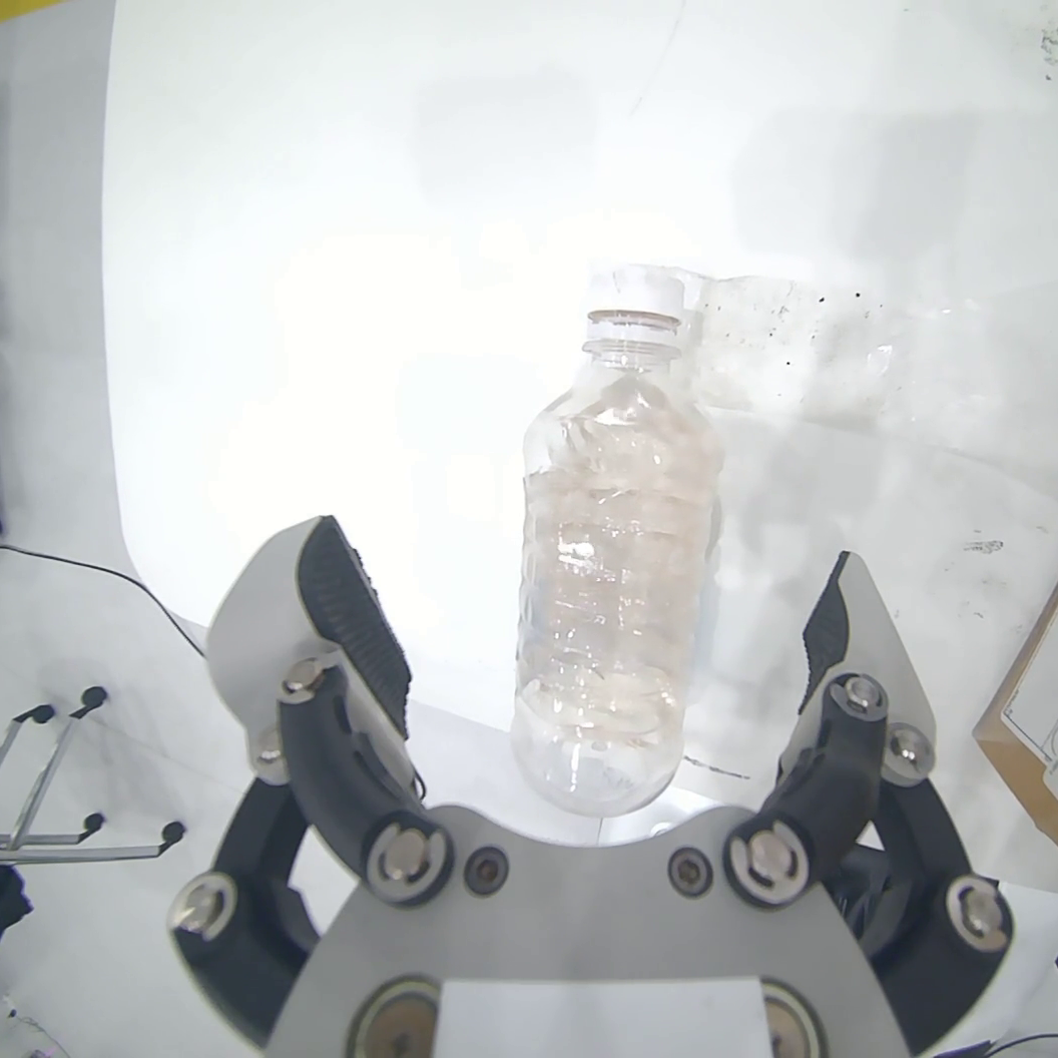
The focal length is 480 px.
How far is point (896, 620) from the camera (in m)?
0.188
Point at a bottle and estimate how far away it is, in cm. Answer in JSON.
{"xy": [622, 457], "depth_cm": 13.6}
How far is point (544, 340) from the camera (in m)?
0.189
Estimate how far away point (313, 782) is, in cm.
6.9
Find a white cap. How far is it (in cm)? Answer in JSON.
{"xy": [631, 288], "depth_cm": 13.7}
